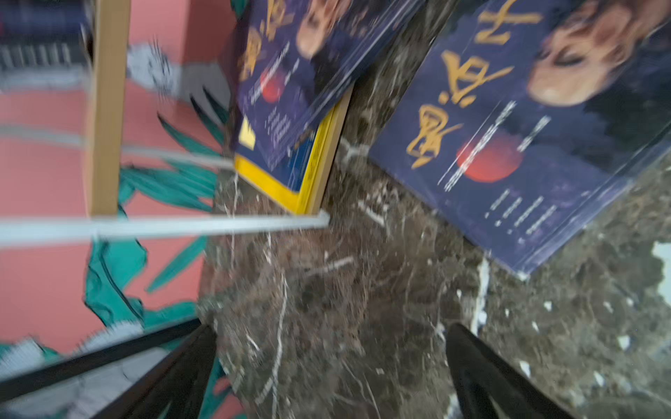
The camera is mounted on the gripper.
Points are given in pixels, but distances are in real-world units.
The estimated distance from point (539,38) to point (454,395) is 25.2 cm.
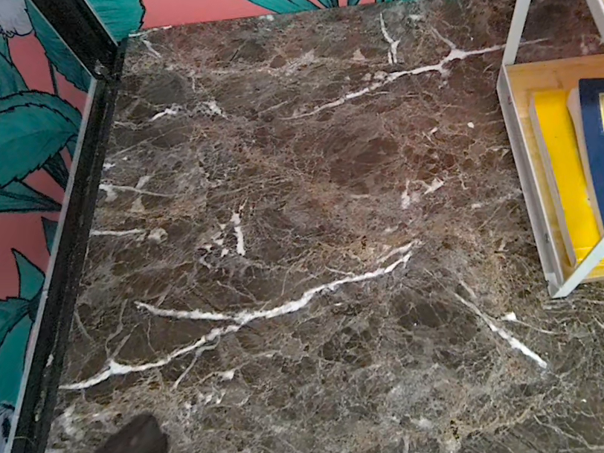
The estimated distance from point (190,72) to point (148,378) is 28.4 cm.
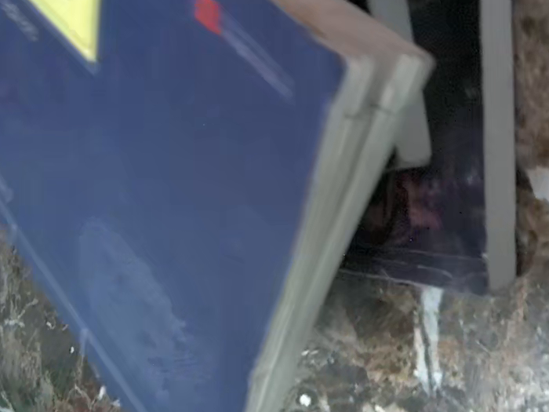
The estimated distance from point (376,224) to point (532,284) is 4.4 cm.
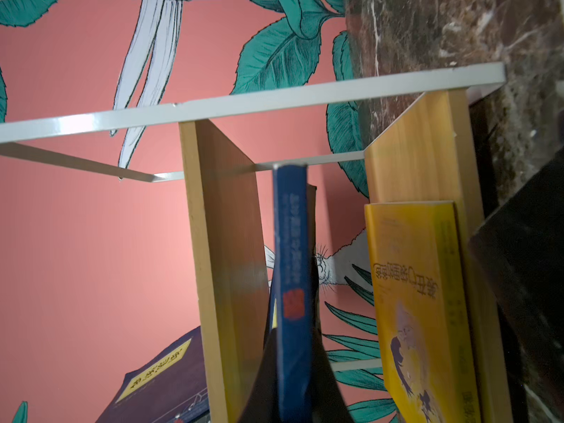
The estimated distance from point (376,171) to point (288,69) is 34.5 cm.
